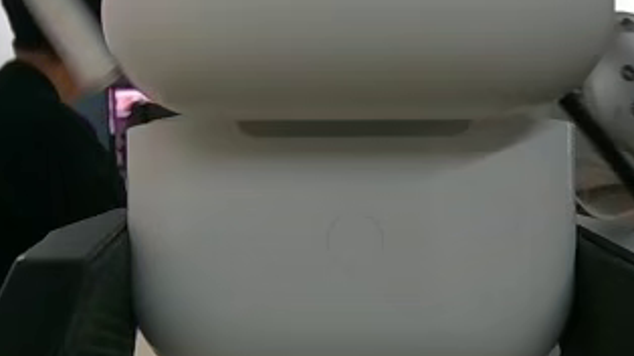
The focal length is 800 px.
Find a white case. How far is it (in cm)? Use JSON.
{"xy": [352, 154], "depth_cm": 8.6}
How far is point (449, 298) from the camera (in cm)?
8.4
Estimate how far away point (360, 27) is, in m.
0.074
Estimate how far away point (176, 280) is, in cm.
8.7
